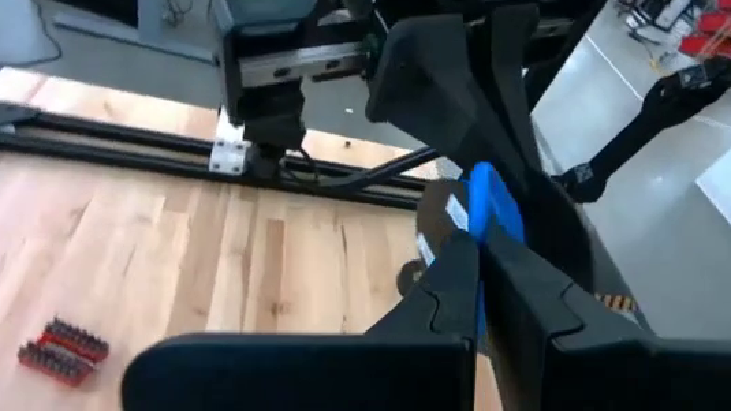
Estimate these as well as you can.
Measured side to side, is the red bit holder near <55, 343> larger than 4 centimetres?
yes

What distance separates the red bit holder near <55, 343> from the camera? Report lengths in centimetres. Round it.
approximately 46 centimetres

